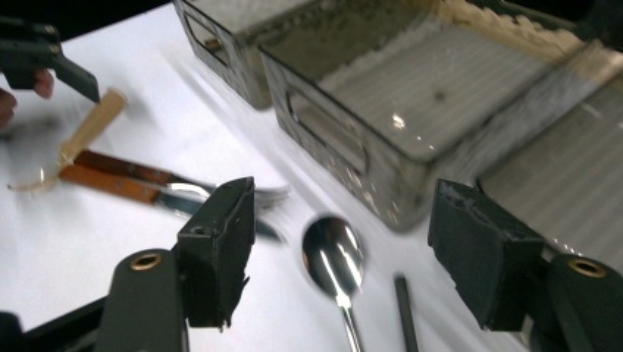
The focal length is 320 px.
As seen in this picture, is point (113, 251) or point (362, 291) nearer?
point (362, 291)

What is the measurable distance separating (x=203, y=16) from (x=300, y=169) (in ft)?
0.50

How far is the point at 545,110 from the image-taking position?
23.5 cm

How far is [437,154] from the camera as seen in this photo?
14.9cm

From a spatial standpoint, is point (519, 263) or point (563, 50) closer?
point (519, 263)

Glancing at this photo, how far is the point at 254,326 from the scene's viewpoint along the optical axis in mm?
184

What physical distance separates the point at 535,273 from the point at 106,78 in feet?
1.43

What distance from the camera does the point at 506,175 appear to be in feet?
0.74

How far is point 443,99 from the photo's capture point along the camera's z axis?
0.28 meters

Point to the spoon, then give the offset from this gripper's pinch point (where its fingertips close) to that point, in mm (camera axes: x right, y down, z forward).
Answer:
[334, 260], offset (5, 44, 78)

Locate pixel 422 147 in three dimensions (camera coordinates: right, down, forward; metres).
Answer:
(0.088, -0.022, 0.252)

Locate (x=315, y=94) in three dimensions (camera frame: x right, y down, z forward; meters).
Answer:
(0.002, -0.049, 0.193)

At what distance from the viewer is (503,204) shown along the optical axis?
0.21 meters

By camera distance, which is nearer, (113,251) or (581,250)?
(581,250)

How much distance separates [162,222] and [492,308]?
224 millimetres

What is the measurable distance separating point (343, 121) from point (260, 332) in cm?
13.0

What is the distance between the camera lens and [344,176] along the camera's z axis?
225mm

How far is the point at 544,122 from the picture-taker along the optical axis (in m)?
0.25
